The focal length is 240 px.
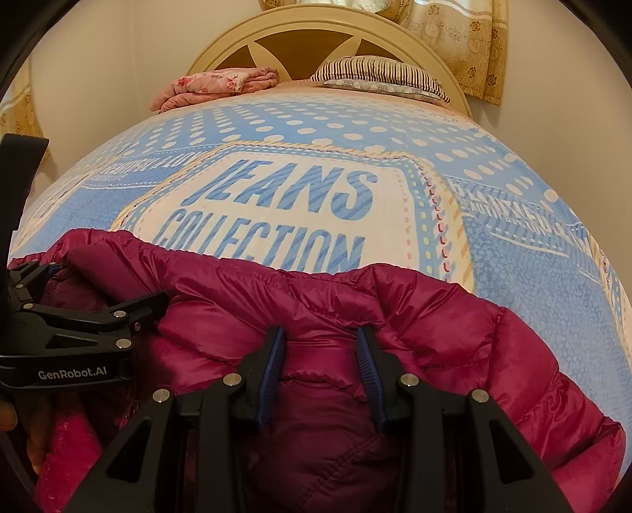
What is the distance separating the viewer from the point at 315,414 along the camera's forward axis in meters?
0.091

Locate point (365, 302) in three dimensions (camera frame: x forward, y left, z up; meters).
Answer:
(0.124, -0.024, -0.015)

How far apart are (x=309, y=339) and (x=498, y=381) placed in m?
0.098

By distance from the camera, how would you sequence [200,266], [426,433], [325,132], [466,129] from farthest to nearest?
[466,129] → [325,132] → [200,266] → [426,433]

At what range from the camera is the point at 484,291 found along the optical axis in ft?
0.450

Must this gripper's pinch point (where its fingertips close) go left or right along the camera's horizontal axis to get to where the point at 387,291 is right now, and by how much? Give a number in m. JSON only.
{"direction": "right", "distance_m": 0.035}

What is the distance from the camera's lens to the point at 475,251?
161 millimetres

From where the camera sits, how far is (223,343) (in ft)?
0.371

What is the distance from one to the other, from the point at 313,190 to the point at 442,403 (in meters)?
0.194

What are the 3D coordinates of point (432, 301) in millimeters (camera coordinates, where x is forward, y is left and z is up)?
(117, -59, -15)

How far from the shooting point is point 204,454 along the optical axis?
0.140 feet

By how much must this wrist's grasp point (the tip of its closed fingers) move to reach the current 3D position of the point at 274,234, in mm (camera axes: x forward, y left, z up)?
(43, 33, 64)

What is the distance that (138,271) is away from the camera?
5.37 inches

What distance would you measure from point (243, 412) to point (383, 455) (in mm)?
59

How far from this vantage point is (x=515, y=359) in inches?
3.35

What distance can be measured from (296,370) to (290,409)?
0.019 metres

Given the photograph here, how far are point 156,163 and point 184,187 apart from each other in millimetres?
148

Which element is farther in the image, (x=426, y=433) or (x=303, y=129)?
(x=303, y=129)

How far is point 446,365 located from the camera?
97 millimetres

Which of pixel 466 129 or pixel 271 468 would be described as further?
pixel 466 129

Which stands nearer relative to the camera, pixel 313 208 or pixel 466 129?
pixel 313 208

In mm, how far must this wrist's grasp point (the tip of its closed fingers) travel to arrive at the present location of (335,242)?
70

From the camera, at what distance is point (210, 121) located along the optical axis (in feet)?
1.470

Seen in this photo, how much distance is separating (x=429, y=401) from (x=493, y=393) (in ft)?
0.171

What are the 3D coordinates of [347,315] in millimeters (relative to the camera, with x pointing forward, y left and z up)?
(124, -15, -22)

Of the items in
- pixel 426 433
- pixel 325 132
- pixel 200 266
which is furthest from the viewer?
pixel 325 132

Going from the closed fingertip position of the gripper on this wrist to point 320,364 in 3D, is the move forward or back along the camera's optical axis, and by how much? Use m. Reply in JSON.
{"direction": "back", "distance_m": 0.022}
